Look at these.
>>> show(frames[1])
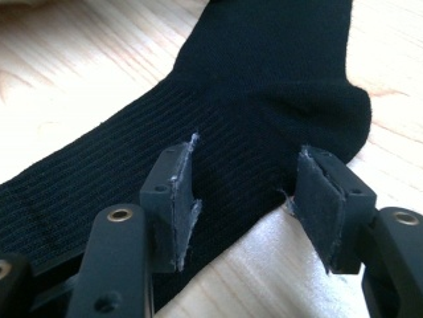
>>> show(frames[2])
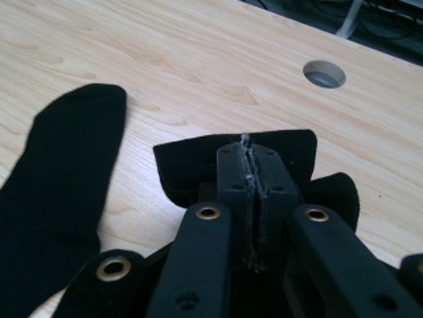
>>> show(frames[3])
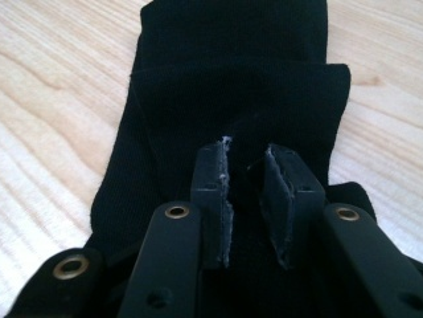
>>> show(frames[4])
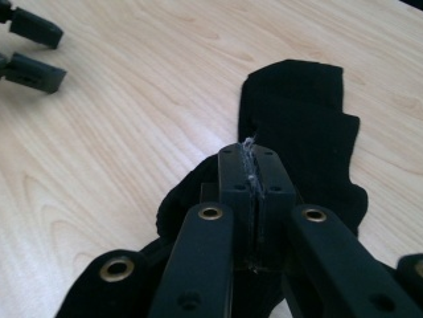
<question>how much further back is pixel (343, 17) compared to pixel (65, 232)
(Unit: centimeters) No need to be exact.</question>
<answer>15 centimeters</answer>
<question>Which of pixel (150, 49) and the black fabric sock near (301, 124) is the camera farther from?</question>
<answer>pixel (150, 49)</answer>
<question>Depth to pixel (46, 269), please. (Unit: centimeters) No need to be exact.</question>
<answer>18 centimeters</answer>
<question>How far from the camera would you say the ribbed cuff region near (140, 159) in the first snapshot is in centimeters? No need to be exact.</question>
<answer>10 centimeters</answer>
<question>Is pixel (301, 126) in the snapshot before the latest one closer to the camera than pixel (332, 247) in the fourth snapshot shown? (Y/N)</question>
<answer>N</answer>
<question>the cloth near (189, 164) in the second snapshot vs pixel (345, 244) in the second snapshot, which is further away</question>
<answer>the cloth near (189, 164) in the second snapshot</answer>
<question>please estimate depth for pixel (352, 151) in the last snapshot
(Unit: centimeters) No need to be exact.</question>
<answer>22 centimeters</answer>
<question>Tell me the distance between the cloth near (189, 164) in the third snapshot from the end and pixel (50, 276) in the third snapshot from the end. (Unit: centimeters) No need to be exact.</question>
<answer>13 centimeters</answer>
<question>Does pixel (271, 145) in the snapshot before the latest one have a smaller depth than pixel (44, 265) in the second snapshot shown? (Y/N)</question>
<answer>Y</answer>
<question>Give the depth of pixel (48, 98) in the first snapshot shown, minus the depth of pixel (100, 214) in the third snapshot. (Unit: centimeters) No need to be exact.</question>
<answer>4 centimeters</answer>
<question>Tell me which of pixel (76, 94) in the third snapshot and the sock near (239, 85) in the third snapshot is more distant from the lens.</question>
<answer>pixel (76, 94) in the third snapshot</answer>
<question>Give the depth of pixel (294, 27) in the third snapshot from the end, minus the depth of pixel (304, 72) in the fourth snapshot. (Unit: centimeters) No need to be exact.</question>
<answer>11 centimeters</answer>
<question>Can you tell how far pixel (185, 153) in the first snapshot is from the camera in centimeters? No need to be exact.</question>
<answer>9 centimeters</answer>
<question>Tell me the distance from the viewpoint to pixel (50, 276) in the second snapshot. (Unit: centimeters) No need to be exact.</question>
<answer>20 centimeters</answer>
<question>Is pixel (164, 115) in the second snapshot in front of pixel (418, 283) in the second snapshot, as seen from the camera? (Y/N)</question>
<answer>N</answer>
